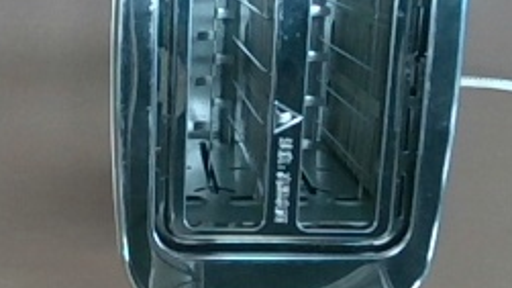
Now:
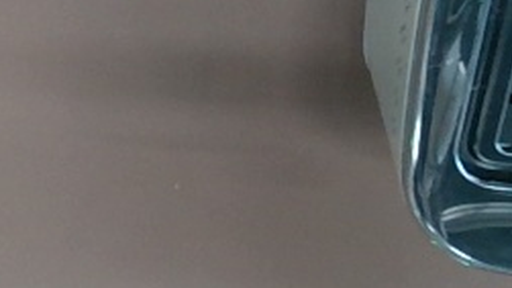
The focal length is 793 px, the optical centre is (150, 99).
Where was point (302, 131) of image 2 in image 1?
[88, 246]
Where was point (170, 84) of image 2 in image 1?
out of view
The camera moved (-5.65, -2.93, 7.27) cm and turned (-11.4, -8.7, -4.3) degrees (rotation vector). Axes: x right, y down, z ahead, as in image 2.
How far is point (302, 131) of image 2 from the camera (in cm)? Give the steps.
Match in image 1: (88, 246)
Lens distortion: small
Corrected for the turn = (88, 246) rotated by (11.4, 8.7, 4.3) degrees = (204, 86)
Parallax in x = 204 − 302 = -98 px
Pixels from centre = 204 − 150 = 54 px
Depth = (focal length × move right − pixels from centre × move ahead) / parallax = (793 × (-5.65) − 54 × 7.27) / (-98) = (-4480.45 − 392.58) / (-98) = -4873.03 / (-98) = 49.7 cm
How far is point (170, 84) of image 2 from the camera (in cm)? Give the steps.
Match in image 1: out of view, so can't triangulate
Depth by eye ≈ 49.2 cm
